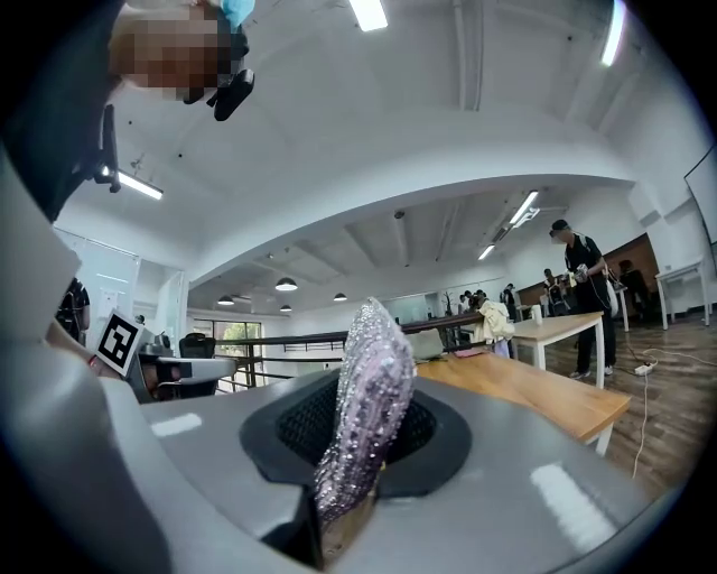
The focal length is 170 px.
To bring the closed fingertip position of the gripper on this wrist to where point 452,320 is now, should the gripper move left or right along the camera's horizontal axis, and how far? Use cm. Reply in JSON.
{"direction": "right", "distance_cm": 69.2}

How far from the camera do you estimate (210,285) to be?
4.46 metres

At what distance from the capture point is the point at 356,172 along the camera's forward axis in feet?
5.51

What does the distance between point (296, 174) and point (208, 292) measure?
16.467 ft

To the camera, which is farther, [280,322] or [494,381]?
[280,322]

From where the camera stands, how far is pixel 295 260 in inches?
197.08

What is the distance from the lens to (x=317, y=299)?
6.82 meters

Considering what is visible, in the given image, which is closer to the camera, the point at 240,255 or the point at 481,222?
the point at 240,255

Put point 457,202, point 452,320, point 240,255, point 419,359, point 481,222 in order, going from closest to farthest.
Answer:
point 419,359
point 452,320
point 240,255
point 457,202
point 481,222

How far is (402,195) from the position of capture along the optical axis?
1.43 m

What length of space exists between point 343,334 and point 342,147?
7.514 ft

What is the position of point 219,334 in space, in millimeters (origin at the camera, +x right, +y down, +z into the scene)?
(-5138, 1728, 5042)

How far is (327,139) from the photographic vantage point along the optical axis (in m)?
1.94

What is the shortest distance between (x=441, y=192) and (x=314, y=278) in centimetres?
557.6

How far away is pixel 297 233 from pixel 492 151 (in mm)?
2331

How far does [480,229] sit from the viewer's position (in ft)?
13.71

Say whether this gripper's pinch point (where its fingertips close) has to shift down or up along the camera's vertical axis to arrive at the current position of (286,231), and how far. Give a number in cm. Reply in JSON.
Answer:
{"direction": "up", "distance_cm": 69.0}

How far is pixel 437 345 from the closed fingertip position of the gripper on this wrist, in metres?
1.02

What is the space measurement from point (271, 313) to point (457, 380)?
6819 millimetres

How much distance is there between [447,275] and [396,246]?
2307mm

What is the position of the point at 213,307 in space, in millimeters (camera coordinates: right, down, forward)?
(-4935, 685, 4667)

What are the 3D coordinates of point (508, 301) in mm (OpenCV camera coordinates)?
(5088, 462, 4689)

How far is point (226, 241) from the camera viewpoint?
2273 millimetres

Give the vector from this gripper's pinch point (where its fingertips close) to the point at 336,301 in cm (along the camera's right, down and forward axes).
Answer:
(-89.0, 48.3, 653.0)

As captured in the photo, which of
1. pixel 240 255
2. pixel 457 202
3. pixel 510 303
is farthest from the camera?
pixel 510 303

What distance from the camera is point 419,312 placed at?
609.3 centimetres

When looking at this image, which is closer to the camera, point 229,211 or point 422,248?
point 229,211
